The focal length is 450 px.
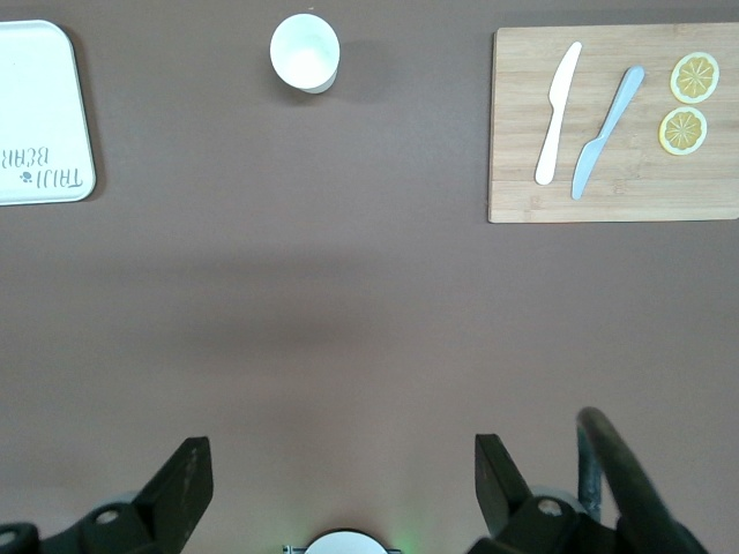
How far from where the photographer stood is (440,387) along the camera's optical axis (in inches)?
25.61

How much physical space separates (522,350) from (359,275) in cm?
25.7

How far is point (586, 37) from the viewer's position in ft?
1.788

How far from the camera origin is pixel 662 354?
63.7cm

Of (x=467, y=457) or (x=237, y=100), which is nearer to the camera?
(x=237, y=100)

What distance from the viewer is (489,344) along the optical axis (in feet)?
2.091

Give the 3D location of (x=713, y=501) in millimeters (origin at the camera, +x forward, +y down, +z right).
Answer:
(683, 343, 525)

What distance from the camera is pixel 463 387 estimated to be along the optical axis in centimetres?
65.0

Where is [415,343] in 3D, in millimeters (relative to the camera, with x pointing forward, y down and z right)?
(638, 92, 61)

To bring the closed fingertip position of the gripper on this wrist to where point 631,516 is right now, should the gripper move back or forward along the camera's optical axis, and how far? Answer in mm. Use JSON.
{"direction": "back", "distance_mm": 71}

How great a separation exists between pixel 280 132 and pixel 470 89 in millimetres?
252

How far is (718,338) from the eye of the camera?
63.1 cm

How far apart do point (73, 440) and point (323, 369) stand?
1.319ft

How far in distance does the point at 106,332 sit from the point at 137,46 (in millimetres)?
391

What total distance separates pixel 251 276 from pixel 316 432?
0.252m

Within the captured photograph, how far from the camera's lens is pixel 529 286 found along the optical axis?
24.40 inches

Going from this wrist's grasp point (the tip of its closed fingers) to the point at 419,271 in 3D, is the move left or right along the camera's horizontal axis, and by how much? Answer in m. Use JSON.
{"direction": "right", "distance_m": 0.076}

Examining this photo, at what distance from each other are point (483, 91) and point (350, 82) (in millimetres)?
171

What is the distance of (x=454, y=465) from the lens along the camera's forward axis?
67.6cm

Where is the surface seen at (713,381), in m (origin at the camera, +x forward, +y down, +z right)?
(0.644, 0.150, 0.496)

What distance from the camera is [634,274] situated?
614 millimetres

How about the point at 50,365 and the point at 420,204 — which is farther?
the point at 50,365

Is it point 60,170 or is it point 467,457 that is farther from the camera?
point 467,457

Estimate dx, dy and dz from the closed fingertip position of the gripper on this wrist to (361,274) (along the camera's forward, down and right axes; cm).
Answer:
(45.5, -6.6, -0.3)

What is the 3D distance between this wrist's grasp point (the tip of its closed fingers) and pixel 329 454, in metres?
0.552
